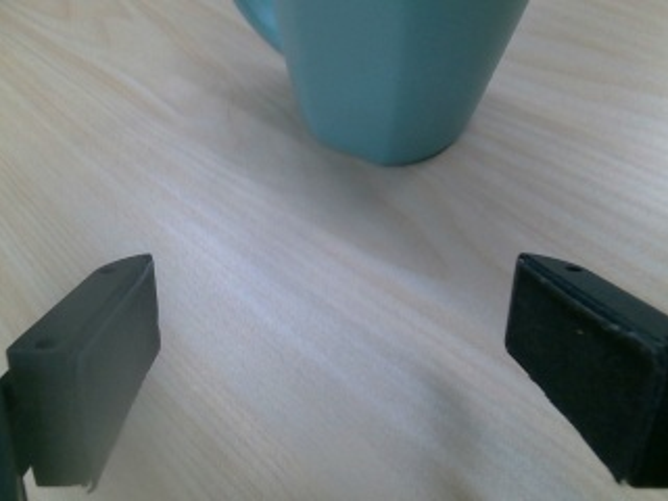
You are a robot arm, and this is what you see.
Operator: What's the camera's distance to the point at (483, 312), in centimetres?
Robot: 14.8
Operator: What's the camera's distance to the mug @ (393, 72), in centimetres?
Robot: 13.7
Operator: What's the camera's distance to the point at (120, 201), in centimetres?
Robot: 17.2
